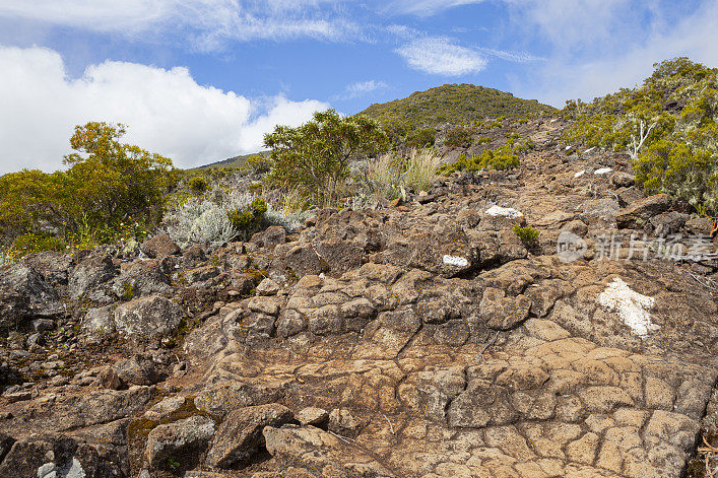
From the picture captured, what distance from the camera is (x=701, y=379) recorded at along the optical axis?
3263mm

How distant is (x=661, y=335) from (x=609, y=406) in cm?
156

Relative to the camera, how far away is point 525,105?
231 ft

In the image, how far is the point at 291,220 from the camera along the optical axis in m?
9.07

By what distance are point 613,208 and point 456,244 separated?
14.3 ft

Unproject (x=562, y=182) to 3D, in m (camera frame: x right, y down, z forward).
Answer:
(5.80, -1.62, 11.20)

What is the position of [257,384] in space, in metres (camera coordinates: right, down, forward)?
(-0.88, 1.27, 3.51)

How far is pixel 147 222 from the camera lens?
35.4 ft

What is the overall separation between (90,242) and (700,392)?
10465 millimetres

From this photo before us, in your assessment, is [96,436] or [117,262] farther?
[117,262]

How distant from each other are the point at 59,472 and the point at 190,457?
2.52ft

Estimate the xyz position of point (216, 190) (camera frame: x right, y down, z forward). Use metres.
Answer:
(-3.48, -1.19, 10.02)

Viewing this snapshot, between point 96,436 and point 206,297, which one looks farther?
point 206,297

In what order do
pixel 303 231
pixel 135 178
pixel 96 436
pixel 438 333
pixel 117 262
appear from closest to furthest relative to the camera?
pixel 96 436
pixel 438 333
pixel 117 262
pixel 303 231
pixel 135 178

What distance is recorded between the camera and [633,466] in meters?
2.62

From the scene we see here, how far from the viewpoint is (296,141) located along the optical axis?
11.2 metres

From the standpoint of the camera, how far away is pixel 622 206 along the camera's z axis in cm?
792

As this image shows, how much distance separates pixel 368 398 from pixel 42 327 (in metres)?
4.02

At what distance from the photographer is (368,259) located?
6.12 m

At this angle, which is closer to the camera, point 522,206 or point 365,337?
point 365,337

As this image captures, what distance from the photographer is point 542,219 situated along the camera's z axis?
759cm

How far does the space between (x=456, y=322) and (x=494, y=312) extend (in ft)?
1.50

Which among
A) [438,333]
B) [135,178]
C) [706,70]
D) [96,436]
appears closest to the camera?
[96,436]
